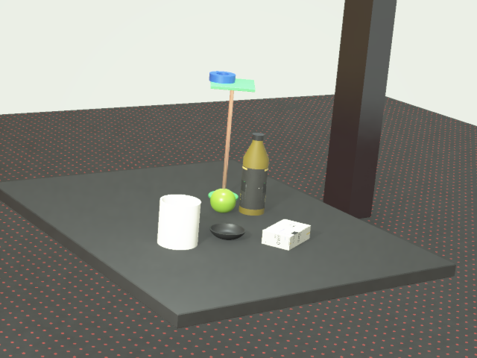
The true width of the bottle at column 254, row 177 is 0.06 meters.
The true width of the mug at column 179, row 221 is 0.09 meters.
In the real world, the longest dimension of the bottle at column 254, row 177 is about 0.20 meters.
